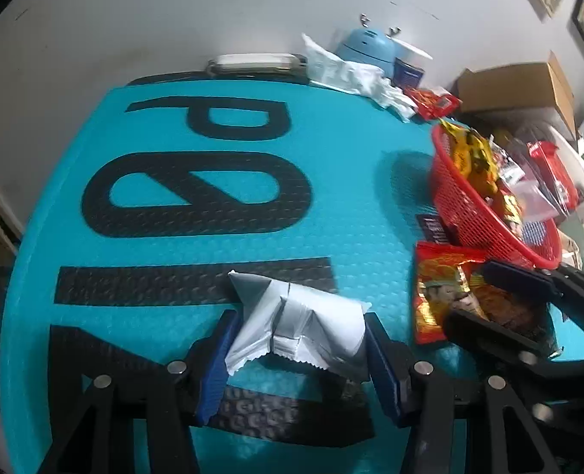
Given the spot at (163, 54) and the spot at (279, 270), return the one closer to the camera. -> The spot at (279, 270)
How much distance separates the camera from the spot at (183, 373), in metres? Roughly is fine. -> Around 0.07 m
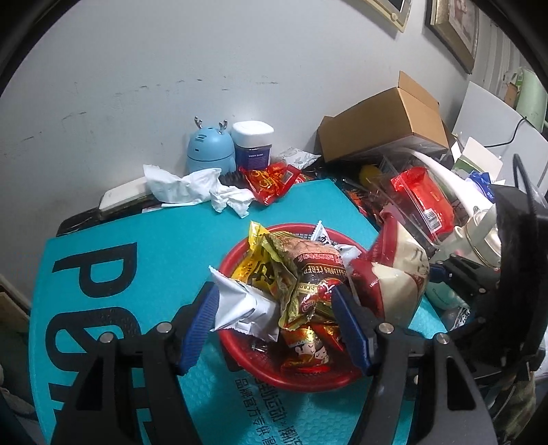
Given the spot at (171, 123) and the spot at (286, 323), return the one closer to the camera. -> The spot at (286, 323)
How much distance separates the camera from the spot at (394, 81), in metres? Roughly is fine. -> Around 0.41 m
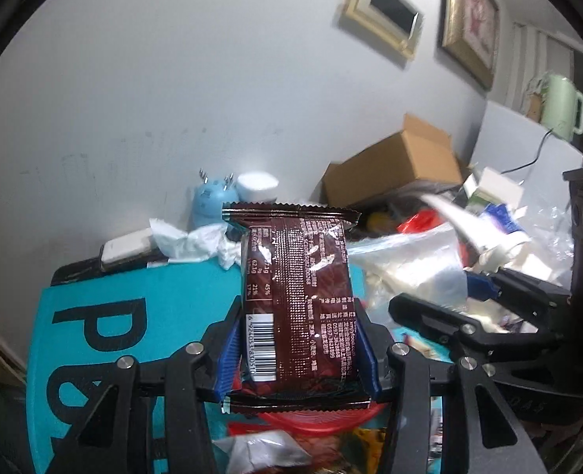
Given the spot at (428, 214) and the spot at (371, 279), return the one closer to the camera. -> The spot at (371, 279)
How much distance separates the camera from the spot at (193, 191), in metres? Roughly is fine. -> Around 0.41 m
